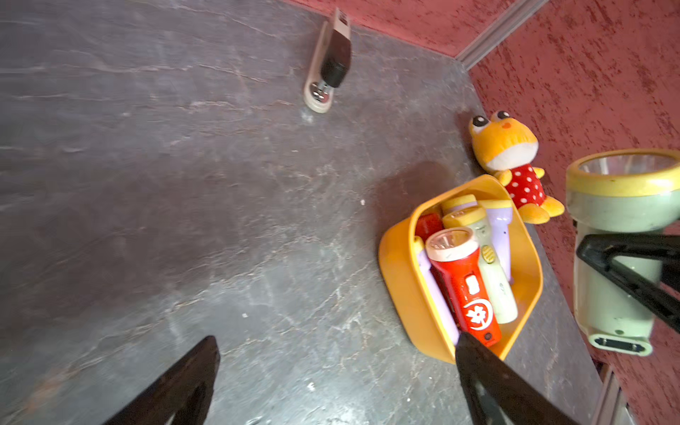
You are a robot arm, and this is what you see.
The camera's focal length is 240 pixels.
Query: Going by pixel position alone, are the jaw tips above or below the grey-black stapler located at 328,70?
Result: Below.
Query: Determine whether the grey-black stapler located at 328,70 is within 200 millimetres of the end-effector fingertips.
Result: No.
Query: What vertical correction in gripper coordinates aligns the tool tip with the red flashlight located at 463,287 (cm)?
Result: Down by 8.1 centimetres.
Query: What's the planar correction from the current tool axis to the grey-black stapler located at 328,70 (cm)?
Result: Left by 1.0 centimetres / up by 9.8 centimetres.
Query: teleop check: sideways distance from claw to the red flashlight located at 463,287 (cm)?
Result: Right by 12.4 centimetres.
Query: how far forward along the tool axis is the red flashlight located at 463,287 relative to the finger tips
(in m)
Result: 0.115 metres.
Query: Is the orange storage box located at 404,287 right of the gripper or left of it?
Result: Right.
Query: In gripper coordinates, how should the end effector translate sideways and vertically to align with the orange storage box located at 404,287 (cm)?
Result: Right by 6.7 centimetres / down by 8.1 centimetres.
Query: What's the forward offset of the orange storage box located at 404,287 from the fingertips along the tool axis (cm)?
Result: 11.6 centimetres.
